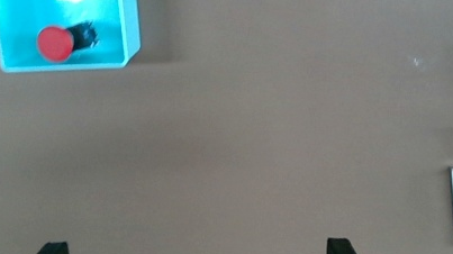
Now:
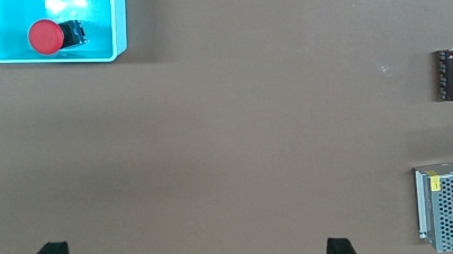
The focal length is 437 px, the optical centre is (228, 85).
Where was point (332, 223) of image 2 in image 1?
[358, 223]
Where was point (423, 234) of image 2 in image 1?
out of view
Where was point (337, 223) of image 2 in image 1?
[364, 223]
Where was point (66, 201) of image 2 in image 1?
[88, 204]
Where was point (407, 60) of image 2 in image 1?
[442, 51]
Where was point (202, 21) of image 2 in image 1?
[218, 17]
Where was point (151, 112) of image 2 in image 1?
[168, 114]
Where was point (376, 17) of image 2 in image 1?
[407, 6]
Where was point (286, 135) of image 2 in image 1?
[310, 134]
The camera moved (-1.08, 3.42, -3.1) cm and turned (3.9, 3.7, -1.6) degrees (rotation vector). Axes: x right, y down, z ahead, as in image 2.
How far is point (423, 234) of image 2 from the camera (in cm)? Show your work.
Match in image 1: out of view, so can't triangulate
Depth by eye ≈ 55.8 cm
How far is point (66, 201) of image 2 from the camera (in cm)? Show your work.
Match in image 1: (88, 204)
Lens distortion: small
Corrected for the turn = (88, 204) rotated by (-3.9, -3.7, 1.6) degrees = (49, 235)
Shift in y = 235 - 201 = 34 px
Pixels from centre = 235 - 85 = 150 px
Depth = (focal length × move down - pixels from centre × move ahead) / shift = (437 × 3.42 - 150 × (-3.1)) / 34 = (1494.54 - (-465)) / 34 = 1959.54 / 34 = 57.6 cm
